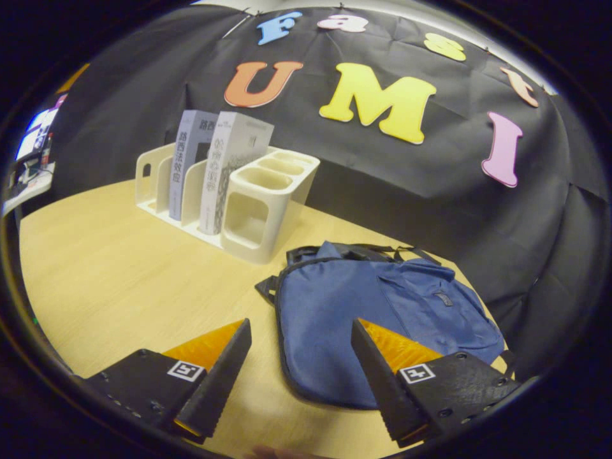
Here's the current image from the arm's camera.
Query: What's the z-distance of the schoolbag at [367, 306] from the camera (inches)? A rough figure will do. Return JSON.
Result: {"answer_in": 10}
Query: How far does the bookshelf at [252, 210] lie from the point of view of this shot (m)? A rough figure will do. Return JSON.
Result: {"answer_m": 0.33}
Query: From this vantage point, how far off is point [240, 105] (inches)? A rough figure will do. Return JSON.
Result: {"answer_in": 27}
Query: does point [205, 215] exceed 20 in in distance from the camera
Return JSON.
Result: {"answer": false}
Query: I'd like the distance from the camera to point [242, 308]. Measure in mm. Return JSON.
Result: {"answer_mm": 237}
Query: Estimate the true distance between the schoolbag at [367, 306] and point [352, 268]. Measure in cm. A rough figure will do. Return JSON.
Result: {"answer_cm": 8}
